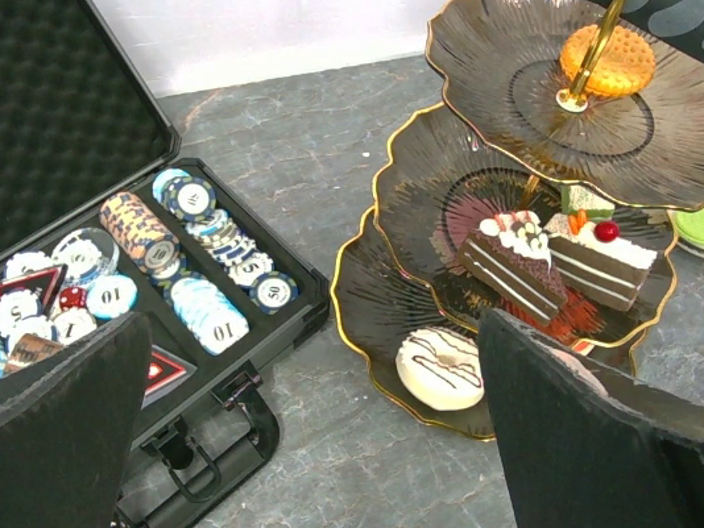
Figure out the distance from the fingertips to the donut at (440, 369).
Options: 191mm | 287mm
287mm
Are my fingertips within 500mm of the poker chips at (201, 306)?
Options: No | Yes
Yes
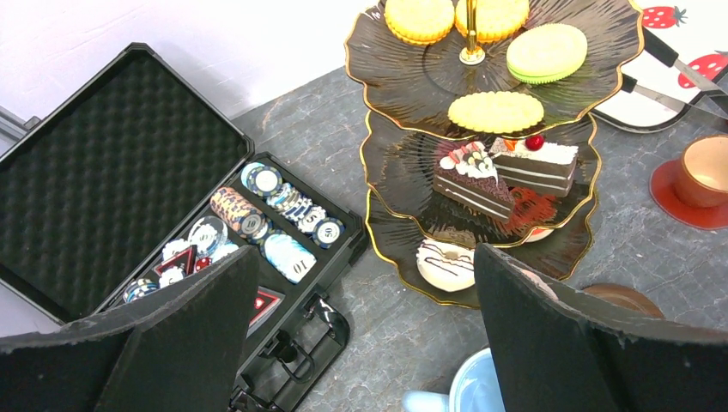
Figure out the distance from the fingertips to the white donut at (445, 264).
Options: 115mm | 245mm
245mm
